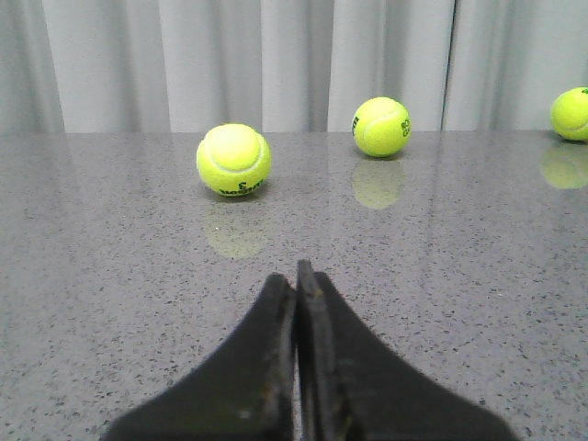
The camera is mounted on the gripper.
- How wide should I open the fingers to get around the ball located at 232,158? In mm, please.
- about 70 mm
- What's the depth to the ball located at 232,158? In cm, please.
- about 39.9 cm
